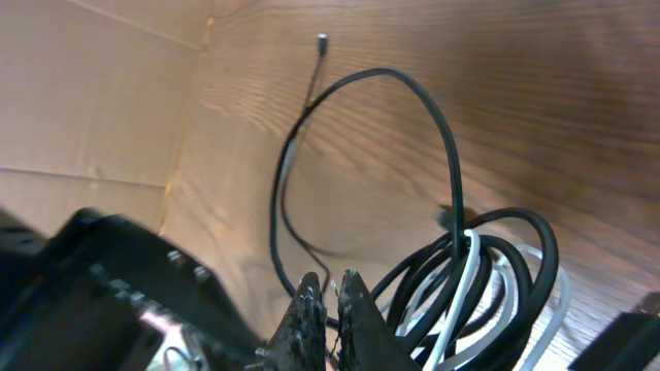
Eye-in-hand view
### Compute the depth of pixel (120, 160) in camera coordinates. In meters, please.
The camera is 0.837 m from pixel (120, 160).

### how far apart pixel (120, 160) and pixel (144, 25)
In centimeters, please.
roughly 33.3 cm

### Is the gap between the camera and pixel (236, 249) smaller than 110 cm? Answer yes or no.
Yes

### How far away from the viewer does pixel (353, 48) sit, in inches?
16.1 in or so.

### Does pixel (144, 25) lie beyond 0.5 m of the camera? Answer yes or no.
Yes

